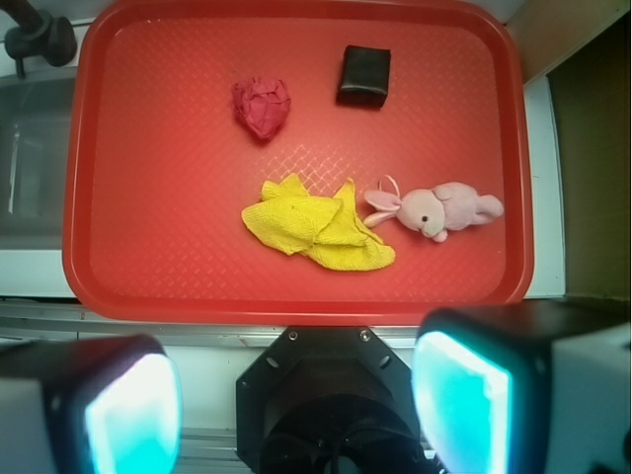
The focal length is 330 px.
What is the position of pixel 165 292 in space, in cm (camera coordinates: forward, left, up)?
(27.3, 11.4, -4.3)

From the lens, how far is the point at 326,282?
0.909 ft

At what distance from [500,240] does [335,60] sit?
0.219 metres

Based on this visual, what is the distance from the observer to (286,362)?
259mm

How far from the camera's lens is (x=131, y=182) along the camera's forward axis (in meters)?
0.277

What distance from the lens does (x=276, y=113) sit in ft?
0.847

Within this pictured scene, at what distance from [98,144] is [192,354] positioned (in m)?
0.201

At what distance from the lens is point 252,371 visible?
0.863 ft

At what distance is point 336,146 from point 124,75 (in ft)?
0.661

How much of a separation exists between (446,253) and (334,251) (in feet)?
0.347

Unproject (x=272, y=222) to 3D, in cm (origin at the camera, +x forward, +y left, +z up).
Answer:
(24.6, 2.1, 1.4)

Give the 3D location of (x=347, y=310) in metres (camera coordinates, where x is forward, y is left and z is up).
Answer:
(0.267, -0.039, -0.056)

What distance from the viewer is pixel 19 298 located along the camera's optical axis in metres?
0.272

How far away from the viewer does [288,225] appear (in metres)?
0.242

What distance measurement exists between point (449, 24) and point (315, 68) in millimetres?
138

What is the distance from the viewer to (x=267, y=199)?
0.253m

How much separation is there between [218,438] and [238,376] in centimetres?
5.7

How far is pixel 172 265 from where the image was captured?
274mm
